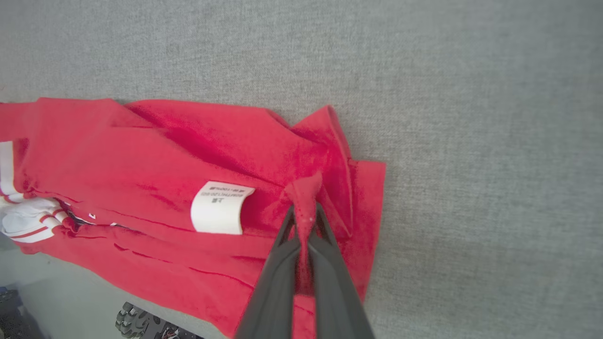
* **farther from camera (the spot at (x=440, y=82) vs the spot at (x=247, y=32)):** the spot at (x=247, y=32)
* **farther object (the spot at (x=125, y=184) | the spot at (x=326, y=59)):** the spot at (x=125, y=184)
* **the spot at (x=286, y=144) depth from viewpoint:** 112 mm
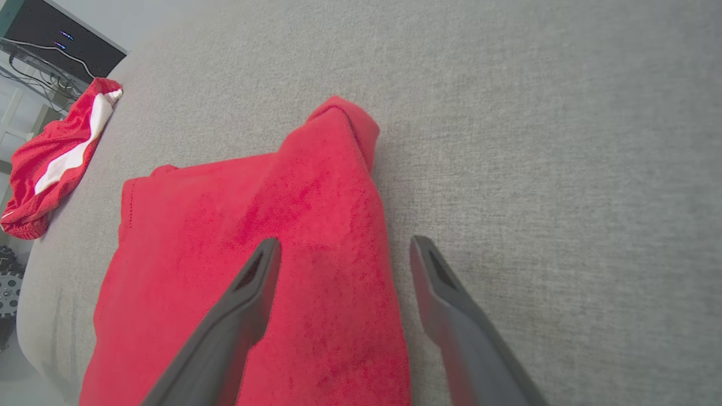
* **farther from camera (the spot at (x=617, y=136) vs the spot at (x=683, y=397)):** the spot at (x=617, y=136)
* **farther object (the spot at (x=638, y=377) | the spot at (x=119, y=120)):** the spot at (x=119, y=120)
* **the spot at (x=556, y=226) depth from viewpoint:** 115 mm
